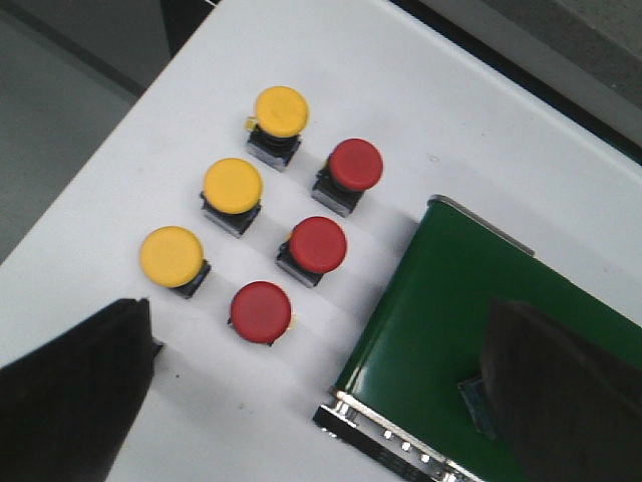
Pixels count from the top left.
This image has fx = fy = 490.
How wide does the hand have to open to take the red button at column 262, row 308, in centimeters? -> Roughly 3.7 cm.
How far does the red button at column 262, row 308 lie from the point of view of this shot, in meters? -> Roughly 0.302 m.
